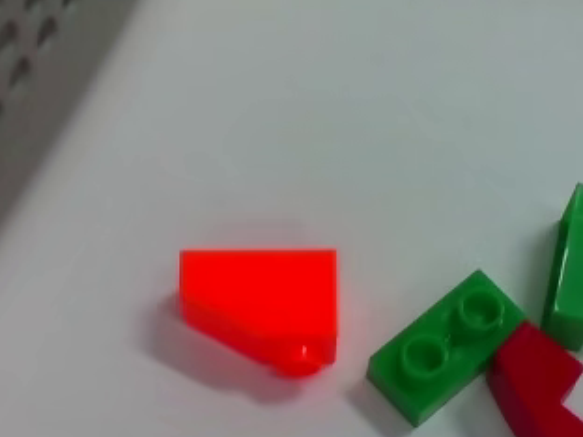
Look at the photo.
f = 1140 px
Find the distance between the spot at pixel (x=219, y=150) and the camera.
262 millimetres

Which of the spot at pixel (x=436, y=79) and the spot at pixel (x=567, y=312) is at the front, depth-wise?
the spot at pixel (x=567, y=312)

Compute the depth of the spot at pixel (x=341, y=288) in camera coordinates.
244 millimetres

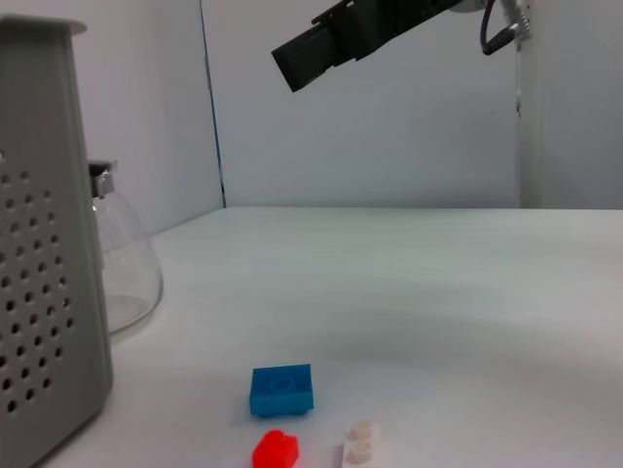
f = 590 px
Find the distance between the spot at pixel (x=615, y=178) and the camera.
690 millimetres

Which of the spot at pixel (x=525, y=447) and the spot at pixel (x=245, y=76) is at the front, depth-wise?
the spot at pixel (x=525, y=447)

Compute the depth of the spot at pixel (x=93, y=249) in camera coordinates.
298 millimetres

